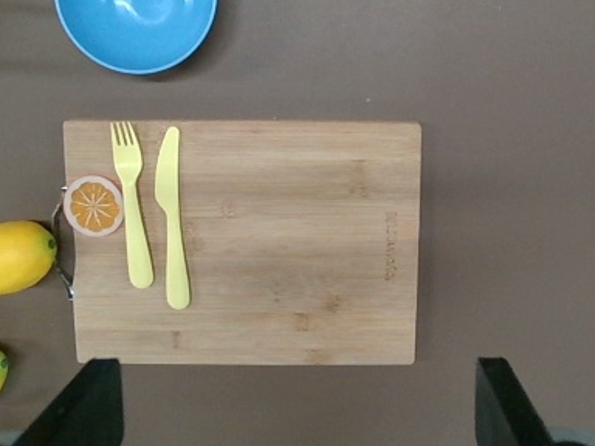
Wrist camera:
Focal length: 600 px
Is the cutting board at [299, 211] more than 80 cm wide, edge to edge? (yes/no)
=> no
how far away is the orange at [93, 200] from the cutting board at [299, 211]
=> approx. 19.2 cm
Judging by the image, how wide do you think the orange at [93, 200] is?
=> approx. 5.4 cm
